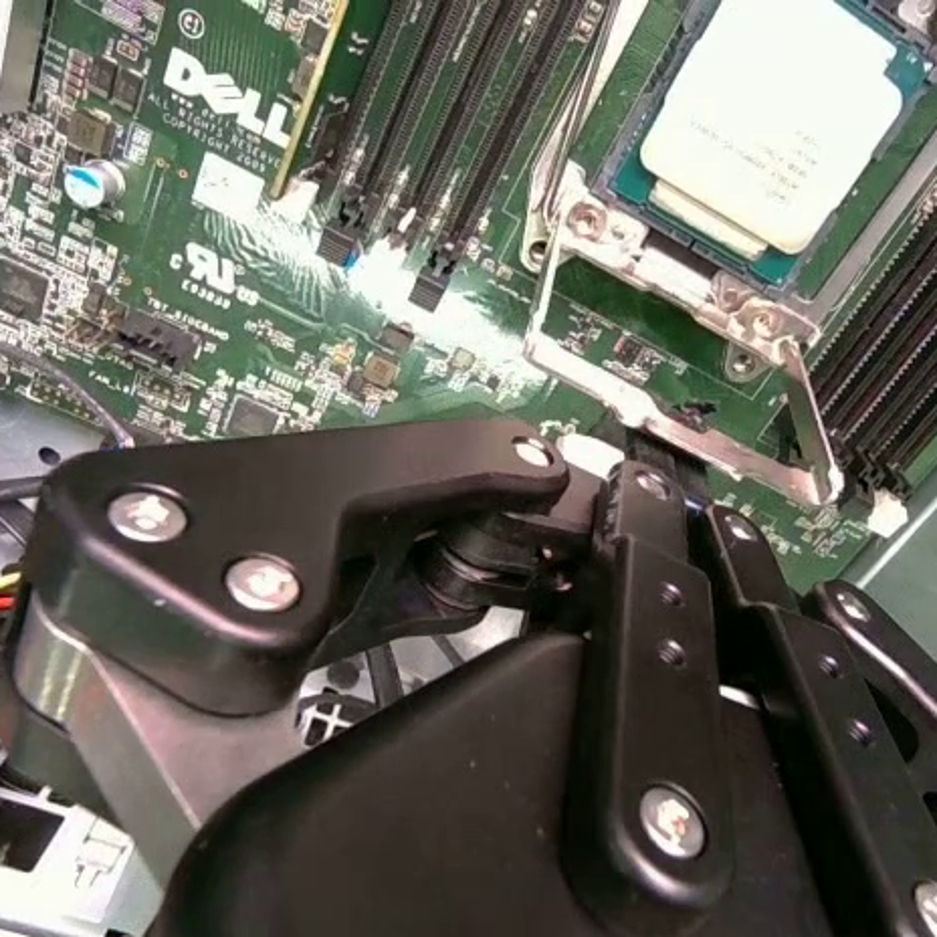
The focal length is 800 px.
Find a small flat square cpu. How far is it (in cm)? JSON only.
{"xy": [784, 118], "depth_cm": 16.1}
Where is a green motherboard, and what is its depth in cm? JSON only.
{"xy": [166, 283], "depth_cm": 18.4}
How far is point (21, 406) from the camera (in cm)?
21.4
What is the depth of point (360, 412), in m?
0.203
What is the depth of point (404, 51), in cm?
15.8
